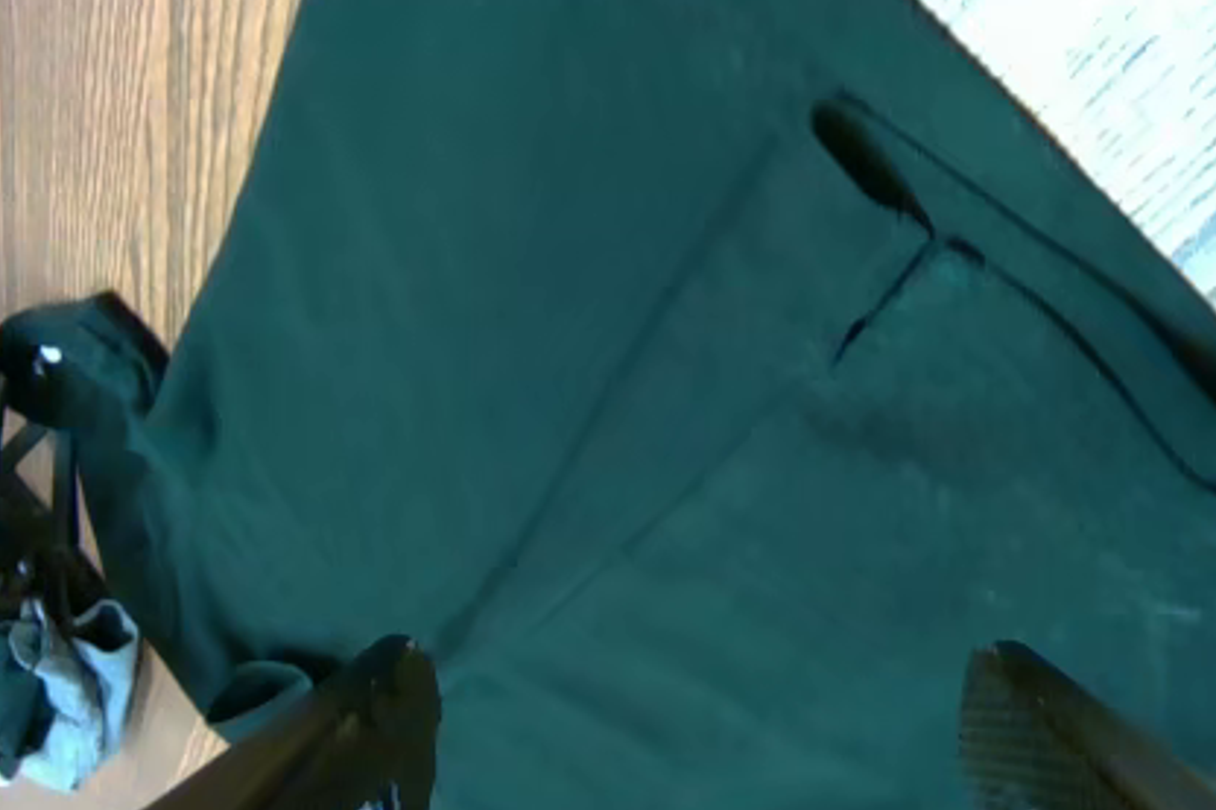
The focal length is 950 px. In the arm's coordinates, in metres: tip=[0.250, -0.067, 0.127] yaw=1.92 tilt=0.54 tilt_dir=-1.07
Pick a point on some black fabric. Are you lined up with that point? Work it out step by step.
Black fabric: pixel (700, 393)
Spot straight below the gripper: (1035, 240)
Error right in the picture: about -0.082 m
Error up in the picture: about -0.065 m
Picture right, in the arm's axes = (cos(yaw), sin(yaw)) = (cos(1.92), sin(1.92)) = (-0.342, 0.940)
Picture up, in the arm's axes = (-sin(yaw), cos(yaw)) = (-0.940, -0.342)
Move = error right * picture right + error up * picture up = -0.082 * (-0.342, 0.940) + (-0.065) * (-0.940, -0.342) = (0.089, -0.055) m
Goal = tip + move = (0.250, -0.067) + (0.089, -0.055) = (0.339, -0.122) m
Distance to move = sqrt(0.089^2 + (-0.055)^2) = 0.105 m
Lined up (within 0.02 m)? 0.105 >= 0.02, so no
